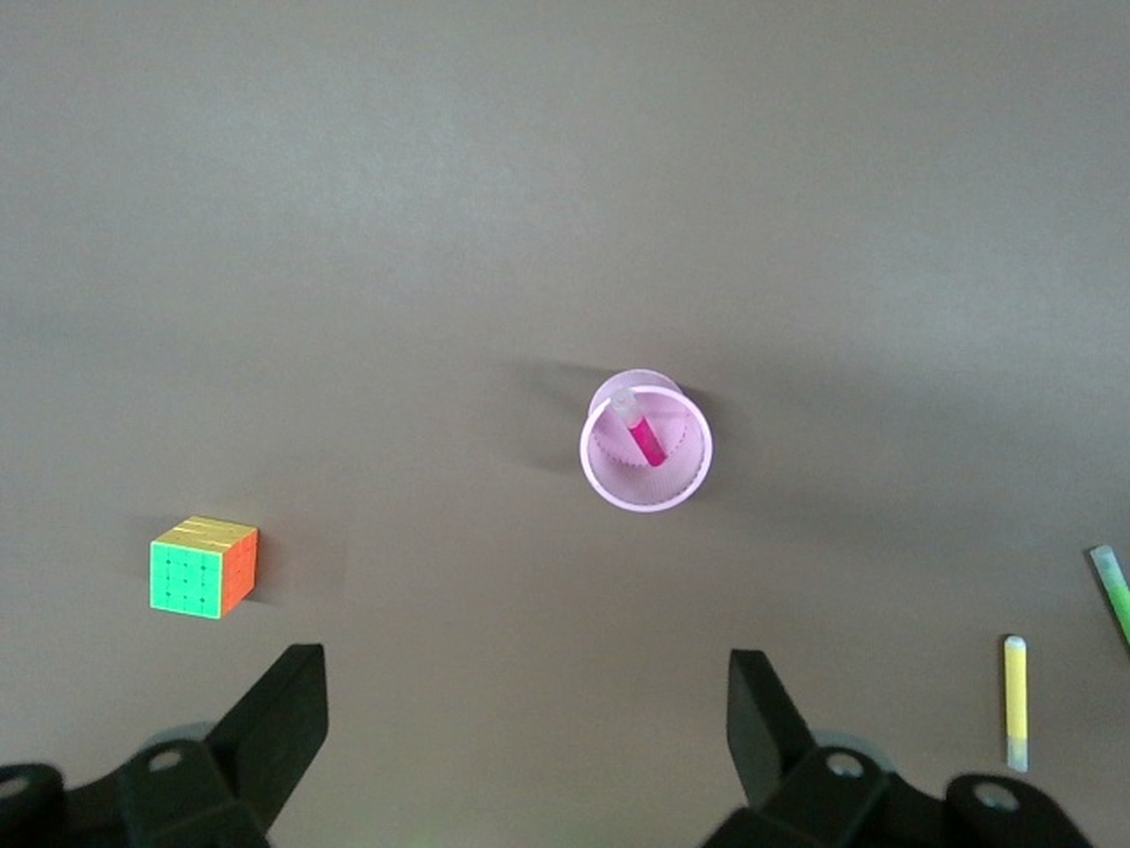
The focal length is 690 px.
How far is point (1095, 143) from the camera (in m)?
0.499
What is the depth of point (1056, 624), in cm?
58.8
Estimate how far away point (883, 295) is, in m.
0.530
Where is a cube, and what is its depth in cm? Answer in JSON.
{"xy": [202, 564], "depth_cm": 54.3}
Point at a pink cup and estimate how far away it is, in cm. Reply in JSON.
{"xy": [641, 484], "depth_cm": 52.3}
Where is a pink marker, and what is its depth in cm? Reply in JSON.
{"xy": [625, 405], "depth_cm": 44.8}
